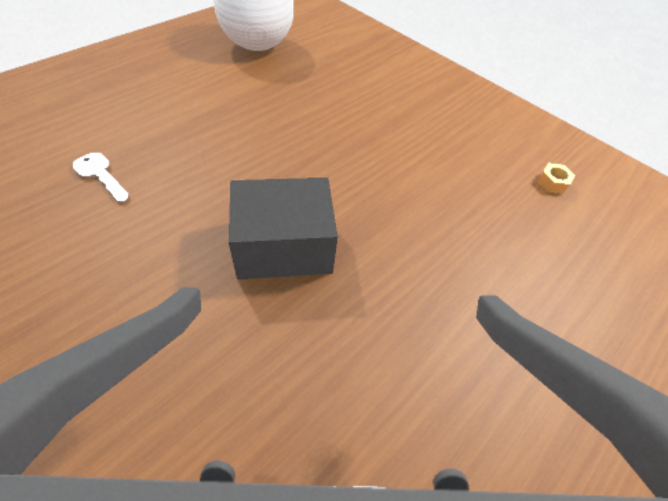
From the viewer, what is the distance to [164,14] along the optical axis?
182.1cm

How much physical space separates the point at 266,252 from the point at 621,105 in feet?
6.54

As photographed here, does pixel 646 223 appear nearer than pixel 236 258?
No

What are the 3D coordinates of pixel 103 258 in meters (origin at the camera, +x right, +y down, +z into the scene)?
(-0.130, 0.004, 0.226)

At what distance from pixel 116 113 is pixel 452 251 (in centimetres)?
26.2

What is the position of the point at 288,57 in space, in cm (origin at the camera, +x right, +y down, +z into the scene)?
(-4.1, -17.5, 36.3)

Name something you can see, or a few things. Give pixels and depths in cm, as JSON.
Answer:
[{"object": "ball", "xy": [254, 15], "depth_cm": 31.9}, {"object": "nut", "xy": [558, 174], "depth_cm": 29.0}, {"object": "block", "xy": [281, 227], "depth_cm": 20.4}, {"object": "key", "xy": [99, 169], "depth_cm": 26.0}]

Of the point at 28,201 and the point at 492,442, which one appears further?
the point at 28,201

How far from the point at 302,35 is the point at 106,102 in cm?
19.0

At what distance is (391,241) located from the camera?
0.25m

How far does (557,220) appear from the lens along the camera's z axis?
269 mm

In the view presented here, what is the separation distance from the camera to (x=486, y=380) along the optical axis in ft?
0.66

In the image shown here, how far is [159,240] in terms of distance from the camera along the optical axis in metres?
0.24

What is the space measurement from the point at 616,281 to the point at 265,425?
0.22 metres

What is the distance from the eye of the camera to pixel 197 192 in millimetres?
260

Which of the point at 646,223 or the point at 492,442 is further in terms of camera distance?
the point at 646,223

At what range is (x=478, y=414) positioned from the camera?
0.19 metres

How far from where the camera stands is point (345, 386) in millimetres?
194
